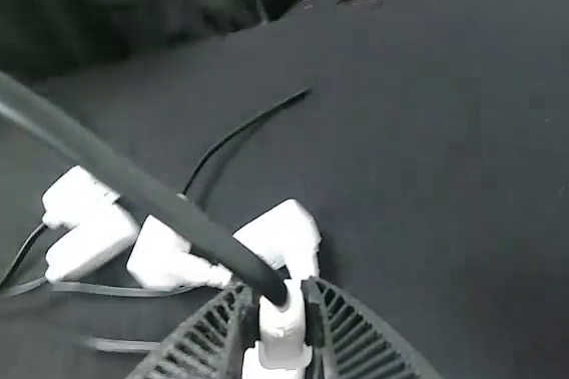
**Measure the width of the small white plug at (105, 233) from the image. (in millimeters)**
about 26mm

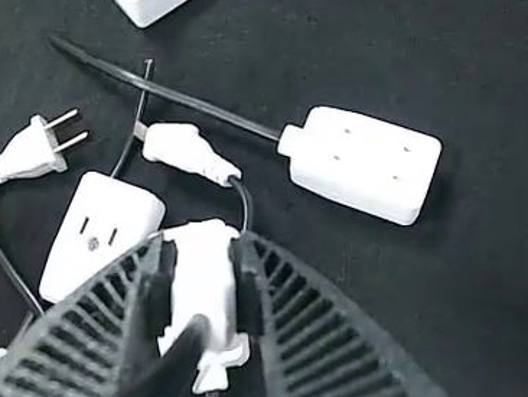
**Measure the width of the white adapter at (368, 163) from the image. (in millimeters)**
about 32mm

